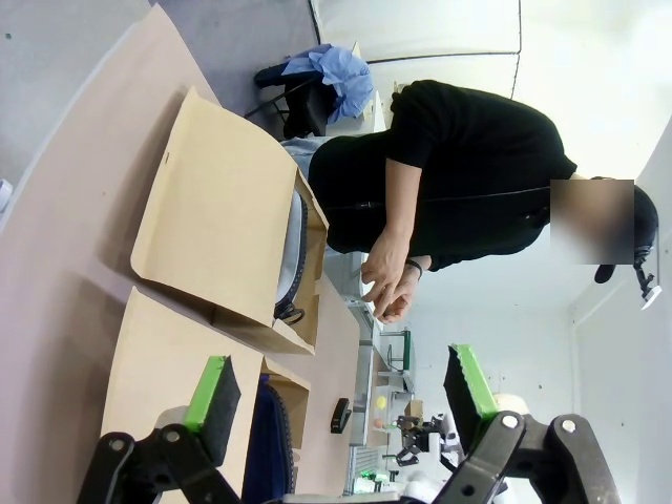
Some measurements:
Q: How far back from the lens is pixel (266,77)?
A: 2.12 metres
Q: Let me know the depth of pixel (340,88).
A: 2.20 metres
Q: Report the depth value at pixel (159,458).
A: 0.09 metres
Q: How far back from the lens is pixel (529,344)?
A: 3.96 metres
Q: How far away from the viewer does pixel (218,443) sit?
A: 0.11 metres
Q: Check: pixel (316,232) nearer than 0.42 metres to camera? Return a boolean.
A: False
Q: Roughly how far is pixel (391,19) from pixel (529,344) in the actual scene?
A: 3.78 metres
